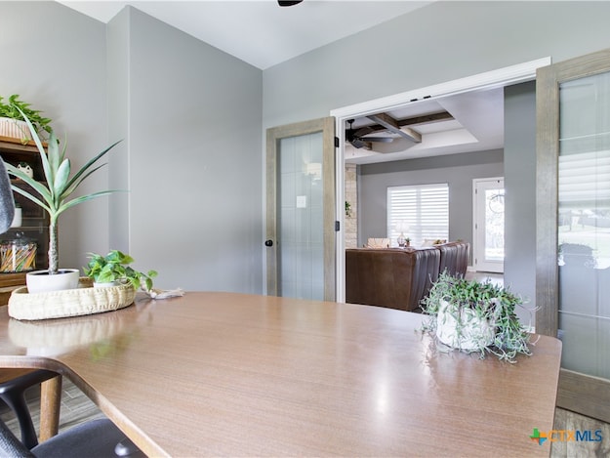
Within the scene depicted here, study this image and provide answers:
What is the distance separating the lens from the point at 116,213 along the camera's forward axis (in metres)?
2.77

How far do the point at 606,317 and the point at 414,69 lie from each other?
210cm

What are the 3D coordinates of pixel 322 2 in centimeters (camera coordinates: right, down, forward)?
(13, -172, 262)

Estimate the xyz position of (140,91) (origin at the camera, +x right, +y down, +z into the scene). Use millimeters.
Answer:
(-1294, -1078, 2697)

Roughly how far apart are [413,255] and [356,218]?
16.9ft

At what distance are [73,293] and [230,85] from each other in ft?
9.27

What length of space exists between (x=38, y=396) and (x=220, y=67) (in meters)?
3.01

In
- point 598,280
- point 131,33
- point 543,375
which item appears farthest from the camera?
point 131,33

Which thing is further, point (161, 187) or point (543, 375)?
point (161, 187)

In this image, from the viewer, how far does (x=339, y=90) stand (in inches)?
124

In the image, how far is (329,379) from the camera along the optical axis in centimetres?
68

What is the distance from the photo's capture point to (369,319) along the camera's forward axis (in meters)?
1.11

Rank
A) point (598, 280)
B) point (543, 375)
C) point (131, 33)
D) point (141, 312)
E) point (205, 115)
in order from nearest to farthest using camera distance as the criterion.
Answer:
point (543, 375) < point (141, 312) < point (598, 280) < point (131, 33) < point (205, 115)

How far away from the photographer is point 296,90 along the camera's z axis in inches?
136

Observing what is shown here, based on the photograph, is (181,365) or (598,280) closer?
(181,365)

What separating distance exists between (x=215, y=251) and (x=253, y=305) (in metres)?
2.06

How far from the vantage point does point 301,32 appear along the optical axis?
3037 millimetres

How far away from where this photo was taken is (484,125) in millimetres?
5302

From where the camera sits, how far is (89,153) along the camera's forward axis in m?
2.79

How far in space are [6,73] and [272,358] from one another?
287cm

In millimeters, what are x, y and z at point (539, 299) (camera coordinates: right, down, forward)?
(1477, 444, 2174)

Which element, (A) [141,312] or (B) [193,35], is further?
(B) [193,35]

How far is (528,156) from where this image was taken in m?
3.07
